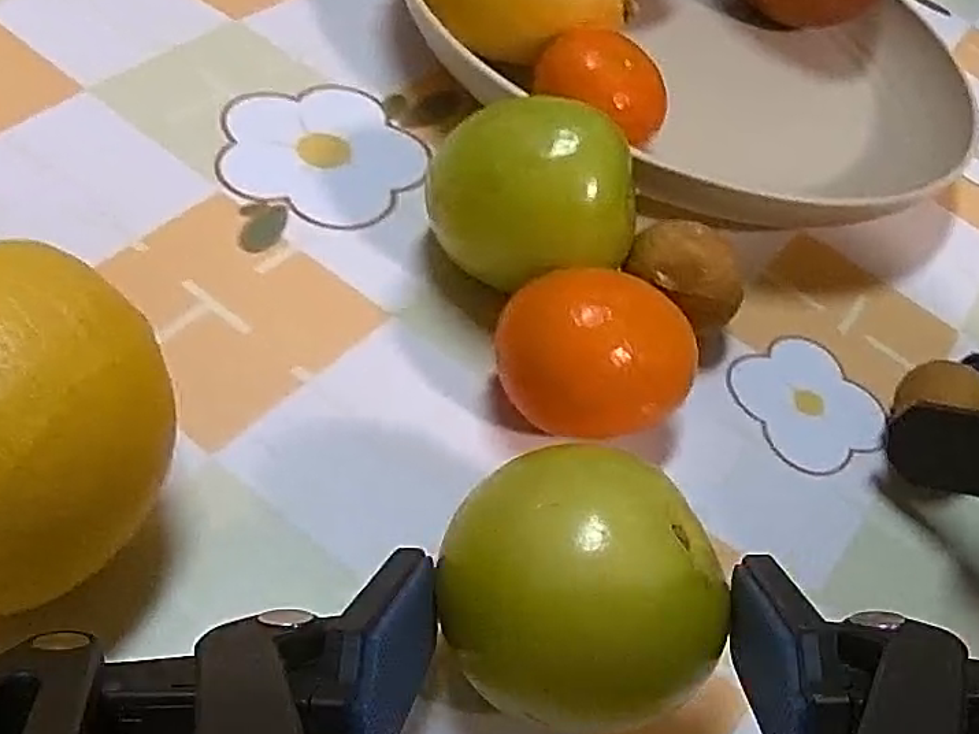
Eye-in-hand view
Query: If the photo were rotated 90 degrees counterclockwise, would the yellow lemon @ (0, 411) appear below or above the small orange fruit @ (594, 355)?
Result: below
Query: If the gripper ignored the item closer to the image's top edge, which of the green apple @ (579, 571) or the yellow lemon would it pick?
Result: the green apple
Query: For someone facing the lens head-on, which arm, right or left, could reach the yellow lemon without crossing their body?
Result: right
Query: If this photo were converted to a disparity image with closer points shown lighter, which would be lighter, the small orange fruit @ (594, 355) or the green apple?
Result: the green apple
